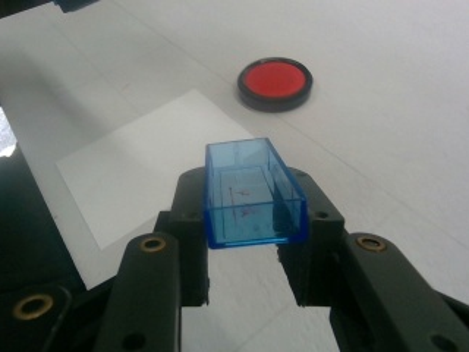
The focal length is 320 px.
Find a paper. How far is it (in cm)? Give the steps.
Location: (119, 173)
Edge pixels: (78, 206), (231, 119)
Size in the image = sqrt((231 - 78)^2 + (206 - 119)^2) = 176 px
Physical size: about 14.7 cm
Distance from the camera = focal length * physical size / size in the image = 320 * 14.7 / 176 = 26.7 cm
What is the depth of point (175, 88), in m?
0.323
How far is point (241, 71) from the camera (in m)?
0.330
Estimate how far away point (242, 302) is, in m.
0.188
